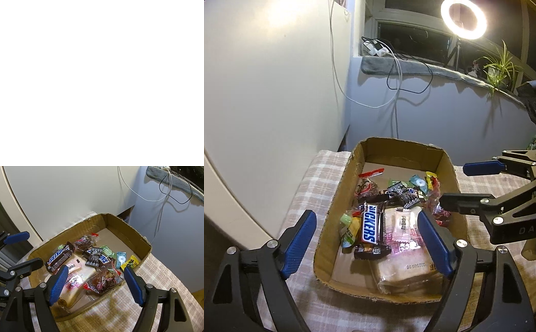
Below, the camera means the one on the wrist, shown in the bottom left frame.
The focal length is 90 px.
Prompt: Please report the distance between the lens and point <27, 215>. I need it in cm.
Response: ~18.9 cm.

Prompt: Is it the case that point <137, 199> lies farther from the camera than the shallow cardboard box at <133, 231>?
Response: Yes.

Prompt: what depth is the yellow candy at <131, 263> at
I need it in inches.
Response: ~8.3 in.

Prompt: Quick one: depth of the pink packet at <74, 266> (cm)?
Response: ~17.9 cm.

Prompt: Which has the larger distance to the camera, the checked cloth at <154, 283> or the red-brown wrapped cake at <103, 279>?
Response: The checked cloth.

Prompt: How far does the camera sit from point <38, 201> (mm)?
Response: ~188 mm.

